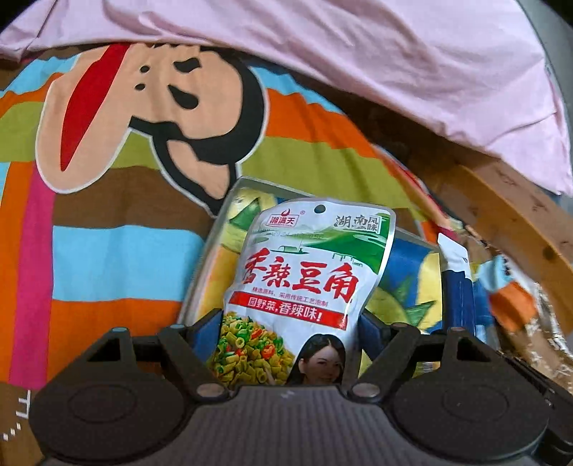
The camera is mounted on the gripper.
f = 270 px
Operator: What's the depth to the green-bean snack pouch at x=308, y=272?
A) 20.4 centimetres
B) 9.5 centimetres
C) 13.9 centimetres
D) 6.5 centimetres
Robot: C
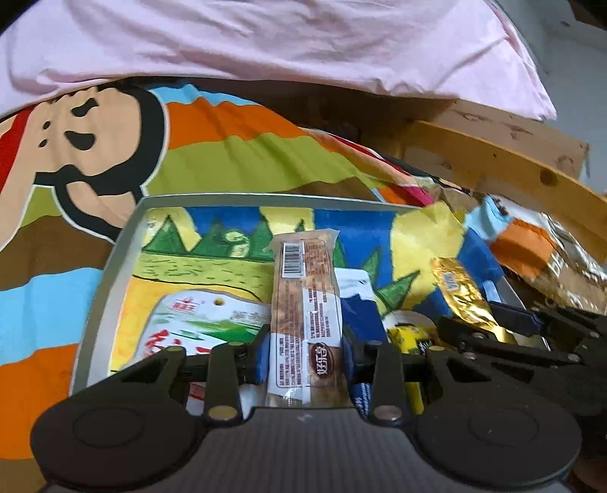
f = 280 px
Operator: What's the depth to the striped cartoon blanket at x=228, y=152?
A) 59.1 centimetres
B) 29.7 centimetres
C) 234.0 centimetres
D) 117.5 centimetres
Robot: B
